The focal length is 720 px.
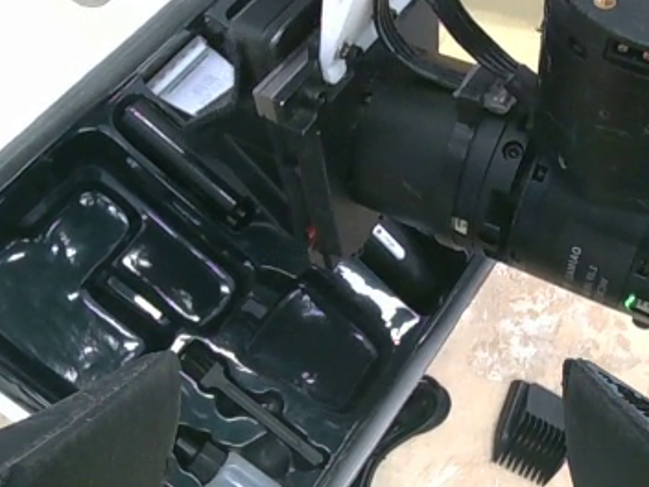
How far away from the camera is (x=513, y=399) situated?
42.7 cm

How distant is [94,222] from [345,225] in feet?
0.56

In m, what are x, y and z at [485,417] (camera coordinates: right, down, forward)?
(0.098, 0.105, 0.426)

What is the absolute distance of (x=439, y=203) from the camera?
0.705 ft

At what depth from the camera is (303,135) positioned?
20.6 cm

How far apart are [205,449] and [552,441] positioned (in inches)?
8.50

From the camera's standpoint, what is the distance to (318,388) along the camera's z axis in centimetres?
35.6

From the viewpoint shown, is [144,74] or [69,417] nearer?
[69,417]

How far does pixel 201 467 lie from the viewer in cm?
32.4

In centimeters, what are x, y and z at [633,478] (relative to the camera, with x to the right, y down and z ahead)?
(4.4, 3.4, 9.8)

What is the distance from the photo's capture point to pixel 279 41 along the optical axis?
0.21 metres

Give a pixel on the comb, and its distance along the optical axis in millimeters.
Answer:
(535, 434), 421 millimeters

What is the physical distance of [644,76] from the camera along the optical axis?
0.13 metres

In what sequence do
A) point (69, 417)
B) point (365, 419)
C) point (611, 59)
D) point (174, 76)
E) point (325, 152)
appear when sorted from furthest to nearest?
point (174, 76) → point (365, 419) → point (325, 152) → point (611, 59) → point (69, 417)

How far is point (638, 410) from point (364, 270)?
0.26 m

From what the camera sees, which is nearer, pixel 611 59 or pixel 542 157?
pixel 611 59

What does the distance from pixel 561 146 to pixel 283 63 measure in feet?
0.28

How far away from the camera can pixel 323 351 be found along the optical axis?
0.36m
